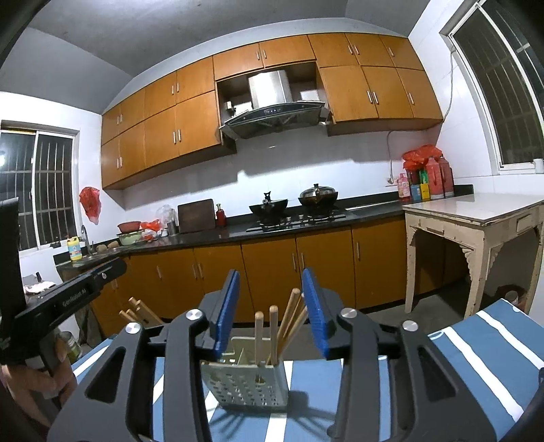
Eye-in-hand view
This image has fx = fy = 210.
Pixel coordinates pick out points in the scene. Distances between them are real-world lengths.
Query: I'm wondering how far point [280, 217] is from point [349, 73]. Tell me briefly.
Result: They're about 1.38 m apart.
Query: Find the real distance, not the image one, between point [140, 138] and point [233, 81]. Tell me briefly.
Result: About 1.08 m apart.
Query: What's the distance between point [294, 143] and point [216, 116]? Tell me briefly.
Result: They're about 0.76 m apart.
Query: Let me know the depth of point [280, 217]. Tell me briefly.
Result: Estimated at 1.66 m.
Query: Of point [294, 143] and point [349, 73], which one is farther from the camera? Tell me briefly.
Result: Point [294, 143] is further away.
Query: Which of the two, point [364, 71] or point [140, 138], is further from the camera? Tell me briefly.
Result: Point [140, 138], I'd say.
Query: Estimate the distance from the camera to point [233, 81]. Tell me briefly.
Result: 1.59 m.
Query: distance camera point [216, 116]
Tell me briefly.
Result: Depth: 1.58 m.
